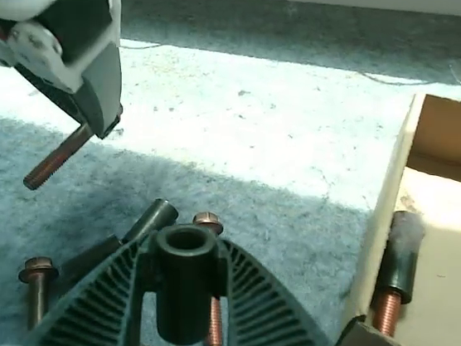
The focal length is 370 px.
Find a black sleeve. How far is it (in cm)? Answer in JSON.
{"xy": [183, 277], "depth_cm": 11.3}
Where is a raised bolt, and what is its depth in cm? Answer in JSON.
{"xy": [64, 159], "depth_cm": 21.0}
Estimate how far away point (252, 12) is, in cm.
40.9
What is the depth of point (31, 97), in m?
0.34
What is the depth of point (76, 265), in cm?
20.4
